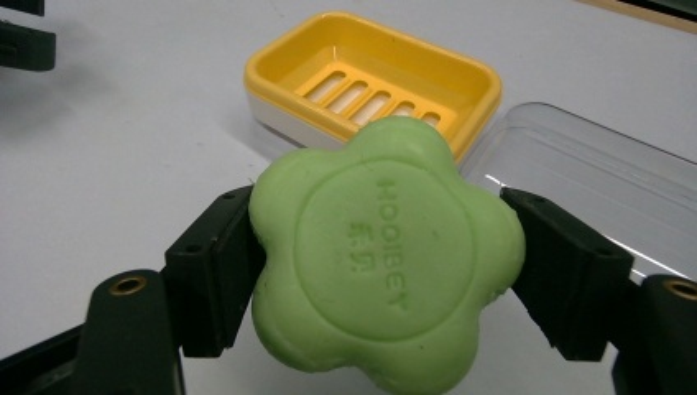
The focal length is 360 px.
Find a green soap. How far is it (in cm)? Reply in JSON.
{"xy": [393, 242], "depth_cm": 6.8}
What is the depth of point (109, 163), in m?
0.200
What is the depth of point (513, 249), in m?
0.075
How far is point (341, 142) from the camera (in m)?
0.175
